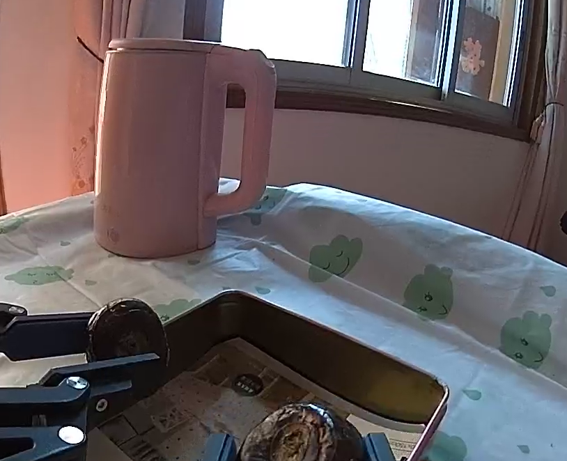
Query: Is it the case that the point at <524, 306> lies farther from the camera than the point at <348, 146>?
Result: no
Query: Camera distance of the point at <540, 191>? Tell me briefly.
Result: From the lens, the point at <540, 191> is about 1.937 meters away.
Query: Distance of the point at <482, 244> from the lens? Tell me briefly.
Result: The estimated depth of the point at <482, 244> from the camera is 0.360 meters.
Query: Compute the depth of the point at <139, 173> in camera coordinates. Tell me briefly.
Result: The point at <139, 173> appears at a camera distance of 0.389 meters.
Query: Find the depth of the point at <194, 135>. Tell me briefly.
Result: The point at <194, 135> lies at roughly 0.388 meters from the camera.
